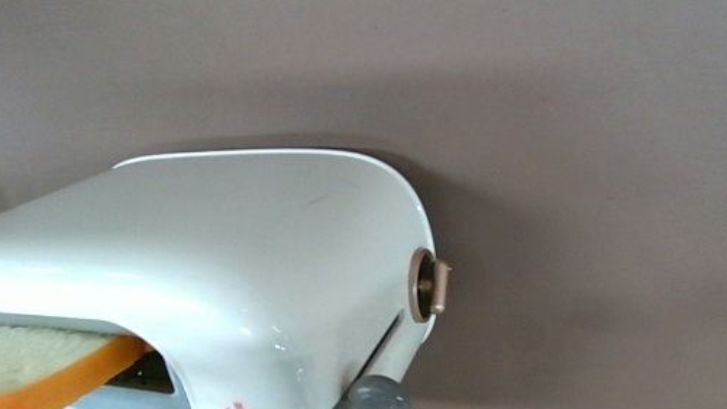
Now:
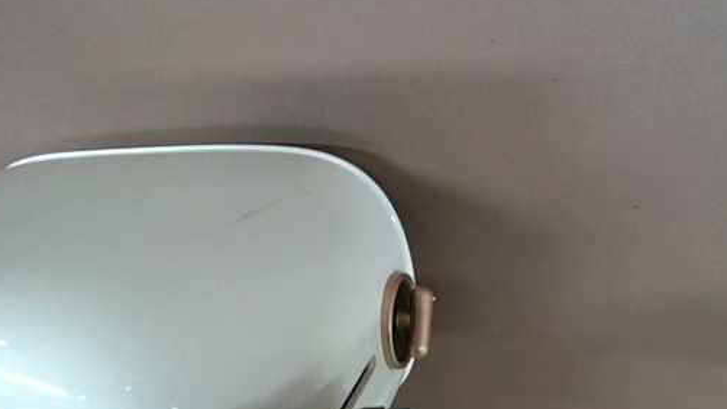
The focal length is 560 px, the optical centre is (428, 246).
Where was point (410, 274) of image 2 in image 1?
[431, 250]
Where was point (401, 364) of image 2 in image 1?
[424, 319]
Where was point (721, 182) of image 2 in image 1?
[677, 178]
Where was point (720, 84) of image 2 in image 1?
[674, 103]
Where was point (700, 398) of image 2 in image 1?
[666, 355]
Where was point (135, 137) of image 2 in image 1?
[213, 140]
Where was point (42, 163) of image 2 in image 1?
[144, 160]
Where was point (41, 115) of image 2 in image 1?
[138, 122]
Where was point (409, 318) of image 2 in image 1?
[430, 283]
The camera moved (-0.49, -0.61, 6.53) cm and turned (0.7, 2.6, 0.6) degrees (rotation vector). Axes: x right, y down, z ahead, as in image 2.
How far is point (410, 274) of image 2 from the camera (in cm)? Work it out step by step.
Same point in image 1: (431, 250)
Lens distortion: small
With the camera's turn undone = (431, 250) rotated by (-0.7, -2.6, -0.6) degrees = (406, 257)
Disparity in y = 257 - 274 = -17 px
Pixels from centre = 257 - 246 = 11 px
Depth = (focal length × move down - pixels from centre × move ahead) / disparity = (560 × (-0.61) - 11 × 6.53) / (-17) = (-341.6 - 71.83) / (-17) = -413.43 / (-17) = 24.3 cm
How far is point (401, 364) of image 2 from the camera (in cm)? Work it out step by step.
Same point in image 1: (424, 319)
Lens distortion: small
With the camera's turn undone = (424, 319) rotated by (-0.7, -2.6, -0.6) degrees = (399, 326)
Disparity in y = 326 - 364 = -38 px
Pixels from centre = 326 - 246 = 80 px
Depth = (focal length × move down - pixels from centre × move ahead) / disparity = (560 × (-0.61) - 80 × 6.53) / (-38) = (-341.6 - 522.4) / (-38) = -864 / (-38) = 22.7 cm
